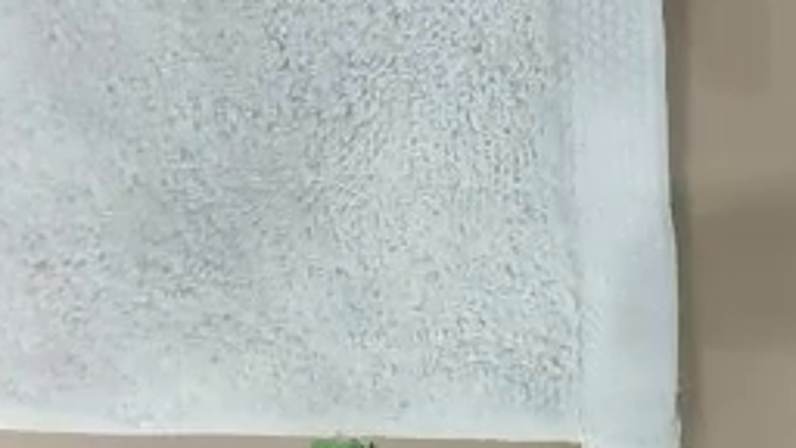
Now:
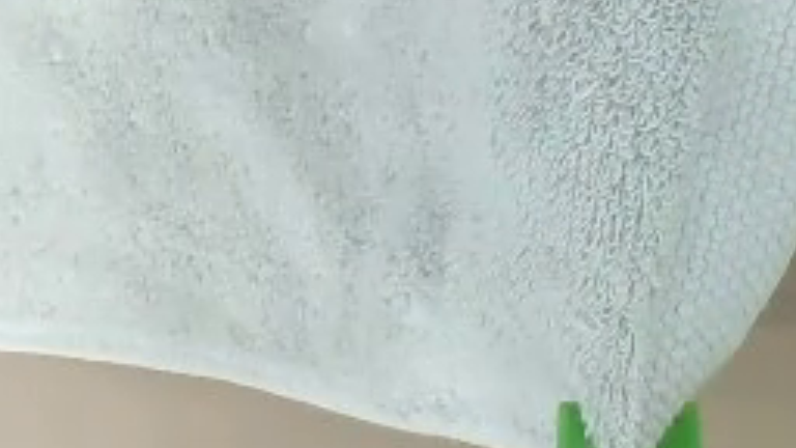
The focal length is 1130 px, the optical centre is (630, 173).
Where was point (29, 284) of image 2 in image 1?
out of view
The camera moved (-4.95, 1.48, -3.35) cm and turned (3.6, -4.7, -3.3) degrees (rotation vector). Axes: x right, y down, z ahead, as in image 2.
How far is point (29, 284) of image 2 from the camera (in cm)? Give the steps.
In image 1: out of view, so can't triangulate
Depth: about 26.3 cm
